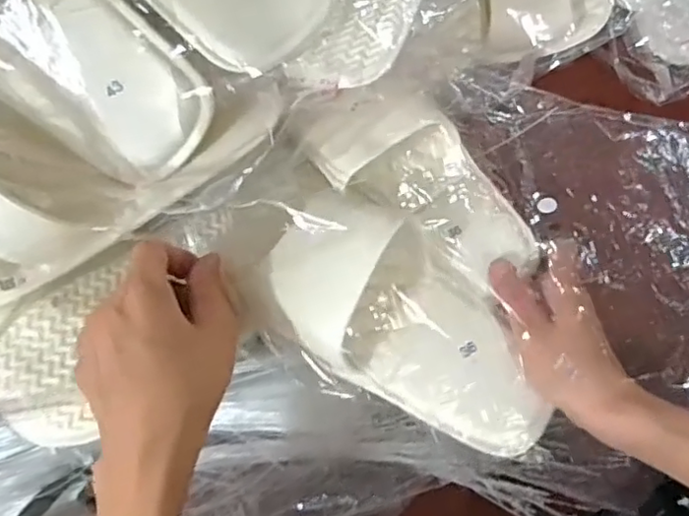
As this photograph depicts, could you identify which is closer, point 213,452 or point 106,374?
point 106,374

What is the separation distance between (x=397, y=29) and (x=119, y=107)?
17.4cm

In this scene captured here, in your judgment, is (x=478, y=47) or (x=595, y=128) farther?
(x=478, y=47)

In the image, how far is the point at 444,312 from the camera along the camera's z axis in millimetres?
382

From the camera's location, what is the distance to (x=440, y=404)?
360 millimetres

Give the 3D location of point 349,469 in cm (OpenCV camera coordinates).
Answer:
(0.9, 13.2, 41.2)

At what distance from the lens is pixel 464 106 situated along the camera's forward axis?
41.8 cm

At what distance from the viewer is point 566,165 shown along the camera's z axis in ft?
1.38

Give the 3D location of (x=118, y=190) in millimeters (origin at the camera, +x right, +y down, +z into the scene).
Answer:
(-132, -45, 408)

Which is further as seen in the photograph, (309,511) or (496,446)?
(309,511)

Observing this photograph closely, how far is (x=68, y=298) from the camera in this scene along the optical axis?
0.42 meters

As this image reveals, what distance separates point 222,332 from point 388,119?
0.17 meters

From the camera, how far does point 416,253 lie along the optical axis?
15.86 inches

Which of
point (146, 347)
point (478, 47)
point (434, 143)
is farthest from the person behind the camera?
point (478, 47)

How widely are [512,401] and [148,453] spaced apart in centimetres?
18.9

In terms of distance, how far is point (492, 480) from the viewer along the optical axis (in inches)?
15.33

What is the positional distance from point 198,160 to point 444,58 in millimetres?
218

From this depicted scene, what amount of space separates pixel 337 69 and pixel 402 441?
0.24 metres

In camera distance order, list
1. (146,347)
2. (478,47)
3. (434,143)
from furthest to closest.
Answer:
1. (478,47)
2. (434,143)
3. (146,347)

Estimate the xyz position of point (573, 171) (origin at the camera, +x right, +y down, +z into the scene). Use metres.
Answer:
(0.171, -0.063, 0.419)

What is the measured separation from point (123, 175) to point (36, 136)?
5.0 centimetres

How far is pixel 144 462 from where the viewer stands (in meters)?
0.32

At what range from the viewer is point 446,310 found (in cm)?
38.2
